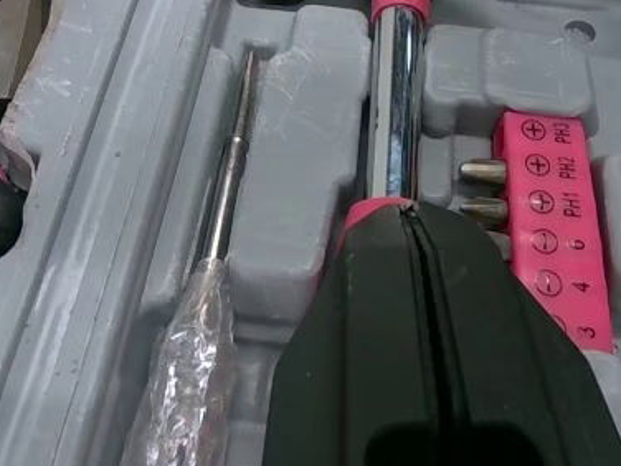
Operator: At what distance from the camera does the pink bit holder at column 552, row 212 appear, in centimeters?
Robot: 11.0 centimeters
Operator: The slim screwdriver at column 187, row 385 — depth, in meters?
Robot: 0.099 meters
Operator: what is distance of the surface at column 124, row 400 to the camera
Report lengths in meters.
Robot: 0.099 meters
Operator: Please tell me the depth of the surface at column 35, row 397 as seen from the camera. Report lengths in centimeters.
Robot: 9.8 centimeters
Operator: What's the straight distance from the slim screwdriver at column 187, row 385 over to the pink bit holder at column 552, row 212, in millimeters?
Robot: 65 millimeters
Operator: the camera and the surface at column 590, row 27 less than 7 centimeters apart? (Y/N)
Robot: N
